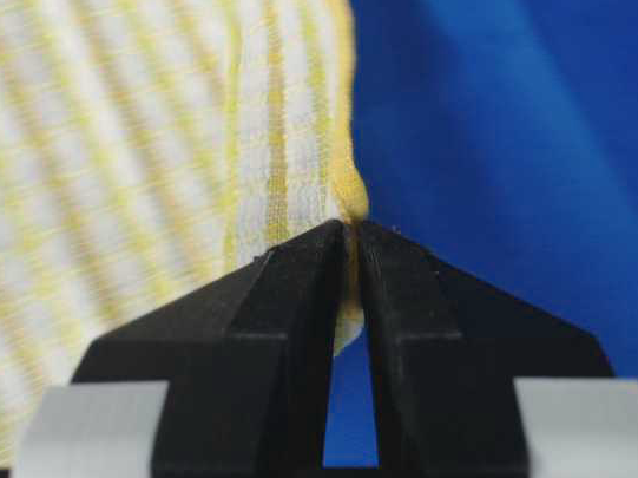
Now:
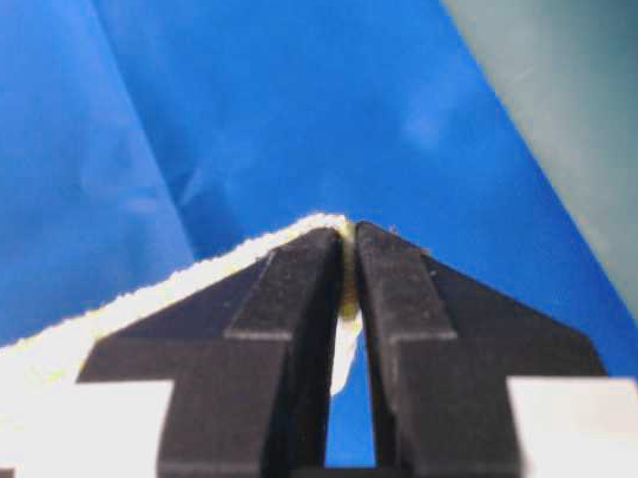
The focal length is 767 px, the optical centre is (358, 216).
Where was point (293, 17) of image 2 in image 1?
out of view
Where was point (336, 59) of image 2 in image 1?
out of view
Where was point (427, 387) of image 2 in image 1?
on the gripper
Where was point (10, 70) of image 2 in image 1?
out of view
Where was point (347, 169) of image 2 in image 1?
out of view
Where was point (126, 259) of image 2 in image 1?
out of view
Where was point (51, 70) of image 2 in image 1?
out of view
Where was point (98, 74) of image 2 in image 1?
out of view
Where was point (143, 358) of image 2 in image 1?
on the gripper
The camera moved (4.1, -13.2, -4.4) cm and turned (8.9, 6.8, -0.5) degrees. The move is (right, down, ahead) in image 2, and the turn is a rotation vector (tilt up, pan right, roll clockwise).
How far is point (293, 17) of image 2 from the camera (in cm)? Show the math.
In image 1: out of view, so can't triangulate
Depth ≈ 35.5 cm
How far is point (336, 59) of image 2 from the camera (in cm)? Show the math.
In image 1: out of view, so can't triangulate
Depth ≈ 34.8 cm
